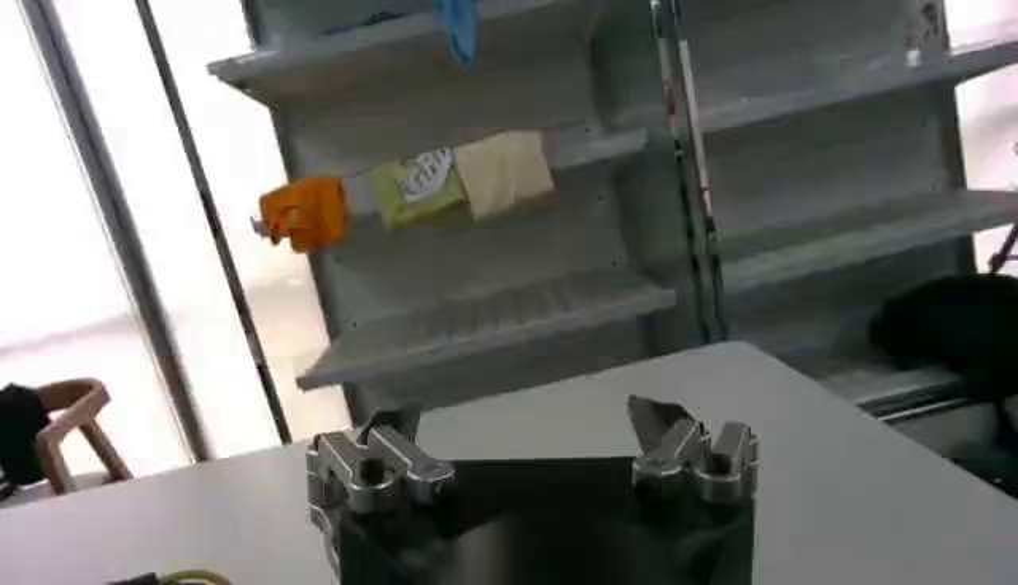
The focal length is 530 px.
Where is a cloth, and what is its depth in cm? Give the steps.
Pixel: (503, 169)
Opposite edges: (465, 185), (544, 159)
Span in pixels = √((544 − 465)² + (185 − 159)²) = 83 px
Actual span ≈ 18.3 cm
Distance = focal length × actual span ÷ span in pixels = 530 × 18.3 ÷ 83 = 116.9 cm
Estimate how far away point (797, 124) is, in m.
1.517
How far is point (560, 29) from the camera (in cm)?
133.7
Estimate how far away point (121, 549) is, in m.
0.510
